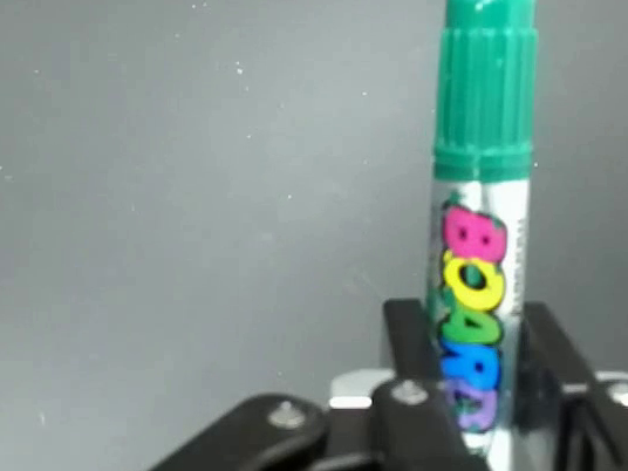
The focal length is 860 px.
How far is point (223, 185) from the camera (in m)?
0.340
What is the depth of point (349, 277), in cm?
33.7
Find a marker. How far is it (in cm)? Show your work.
Location: (487, 48)
Opposite edges: (430, 228), (526, 234)
Size in the image = √((526 - 430)² + (234 - 228)²) = 96 px
Actual size ≈ 1.7 cm
Depth = focal length · actual size / size in the image = 860 · 1.7 / 96 = 15.2 cm
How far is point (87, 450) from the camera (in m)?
0.279
